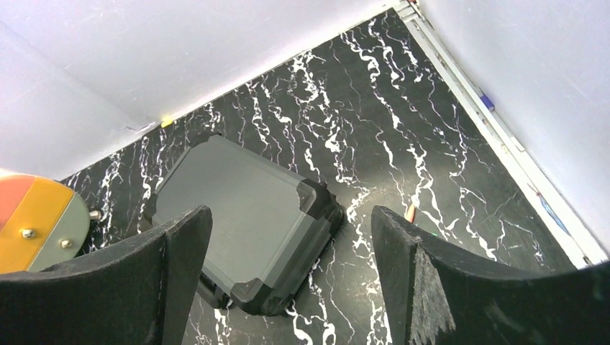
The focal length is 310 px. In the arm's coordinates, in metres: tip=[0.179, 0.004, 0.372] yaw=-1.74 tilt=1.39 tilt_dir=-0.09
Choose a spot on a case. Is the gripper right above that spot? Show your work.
Case: at (238, 202)
Where the gripper would land: (400, 298)
Offset right in the image ≈ -0.220 m
Offset up in the image ≈ 0.150 m
Image right, in the arm's axes = (cos(yaw), sin(yaw)) = (cos(-1.74), sin(-1.74)) = (-0.168, -0.986)
Image up, in the arm's axes = (-sin(yaw), cos(yaw)) = (0.986, -0.168)
Move = offset right · image right + offset up · image up = -0.220 · (-0.168, -0.986) + 0.150 · (0.986, -0.168) = (0.185, 0.192) m
New position = tip + move = (0.179, 0.004) + (0.185, 0.192) = (0.364, 0.196) m
Length of the move = √(0.185² + 0.192²) = 0.267 m
Lined up (within 0.02 m)? 0.267 ≥ 0.02, so no
